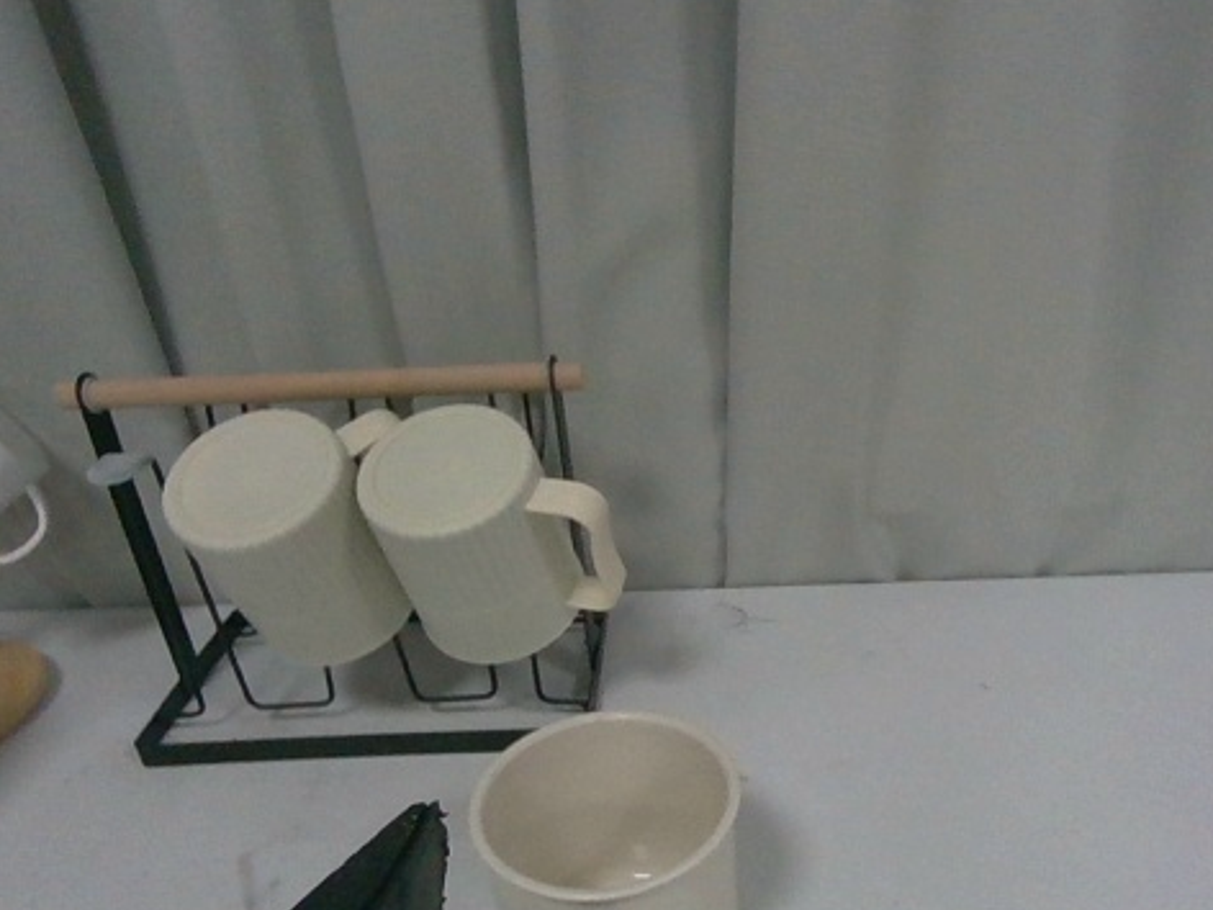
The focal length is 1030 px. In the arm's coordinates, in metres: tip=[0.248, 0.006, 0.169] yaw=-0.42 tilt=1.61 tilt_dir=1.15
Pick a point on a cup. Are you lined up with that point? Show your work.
Cup: at (602, 813)
Spot straight below the gripper: below the picture
Offset right in the picture ≈ -0.070 m
Offset up in the picture ≈ 0.239 m
Picture right, in the arm's axes = (cos(yaw), sin(yaw)) = (cos(-0.42), sin(-0.42)) = (0.913, -0.408)
Picture up, in the arm's axes = (-sin(yaw), cos(yaw)) = (0.408, 0.913)
Move = offset right × picture right + offset up × picture up = -0.070 × (0.913, -0.408) + 0.239 × (0.408, 0.913) = (0.034, 0.247) m
New position = tip + move = (0.248, 0.006) + (0.034, 0.247) = (0.282, 0.253) m
Length of the move = √(0.034² + 0.247²) = 0.249 m
Lined up (within 0.02 m)? 0.249 ≥ 0.02, so no
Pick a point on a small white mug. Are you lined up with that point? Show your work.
Small white mug: at (260, 492)
Spot straight below the gripper: below the picture
Offset right in the picture ≈ -0.209 m
Offset up in the picture ≈ 0.305 m
Picture right, in the arm's axes = (cos(yaw), sin(yaw)) = (cos(-0.42), sin(-0.42)) = (0.913, -0.408)
Picture up, in the arm's axes = (-sin(yaw), cos(yaw)) = (0.408, 0.913)
Move = offset right × picture right + offset up × picture up = -0.209 × (0.913, -0.408) + 0.305 × (0.408, 0.913) = (-0.066, 0.364) m
New position = tip + move = (0.248, 0.006) + (-0.066, 0.364) = (0.182, 0.370) m
Length of the move = √((-0.066)² + 0.364²) = 0.370 m
Lined up (within 0.02 m)? 0.370 ≥ 0.02, so no
